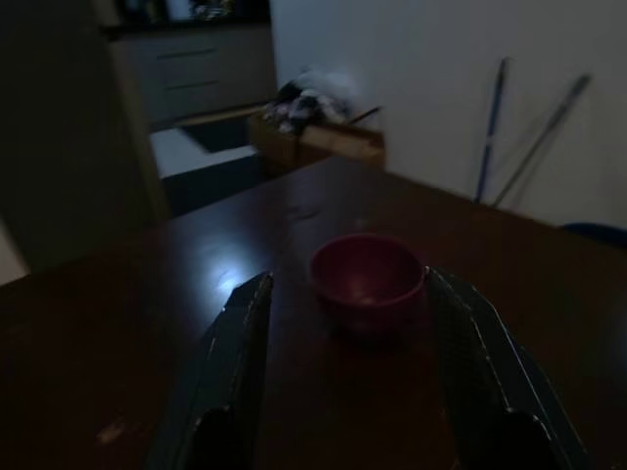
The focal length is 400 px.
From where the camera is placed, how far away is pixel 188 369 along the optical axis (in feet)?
0.246

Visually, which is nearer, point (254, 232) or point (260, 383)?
point (260, 383)

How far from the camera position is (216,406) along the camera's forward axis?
0.066 meters

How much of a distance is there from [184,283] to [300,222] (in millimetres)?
181

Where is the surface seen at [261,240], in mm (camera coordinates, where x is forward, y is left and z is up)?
(523, 73, -5)

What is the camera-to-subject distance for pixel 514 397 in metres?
0.068

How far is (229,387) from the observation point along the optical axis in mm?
69

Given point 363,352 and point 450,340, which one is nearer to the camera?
point 450,340

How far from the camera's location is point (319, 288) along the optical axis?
353mm

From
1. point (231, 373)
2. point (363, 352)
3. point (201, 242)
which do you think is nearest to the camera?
point (231, 373)

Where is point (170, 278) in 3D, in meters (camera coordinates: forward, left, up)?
(0.461, 0.169, -0.049)

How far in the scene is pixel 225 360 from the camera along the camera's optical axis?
0.246 feet

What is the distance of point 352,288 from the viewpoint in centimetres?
40.8

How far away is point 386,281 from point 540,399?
33.1cm

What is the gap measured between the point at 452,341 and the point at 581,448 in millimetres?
31

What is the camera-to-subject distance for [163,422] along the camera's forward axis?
67 millimetres

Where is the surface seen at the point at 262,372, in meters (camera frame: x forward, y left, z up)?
(0.087, 0.012, -0.030)

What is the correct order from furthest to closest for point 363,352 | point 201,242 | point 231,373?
point 201,242
point 363,352
point 231,373

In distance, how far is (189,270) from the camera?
0.473m

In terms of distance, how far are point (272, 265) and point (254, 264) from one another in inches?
0.90

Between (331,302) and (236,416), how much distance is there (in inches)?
11.02

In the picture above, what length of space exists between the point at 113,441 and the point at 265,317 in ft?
0.933

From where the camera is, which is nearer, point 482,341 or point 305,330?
point 482,341
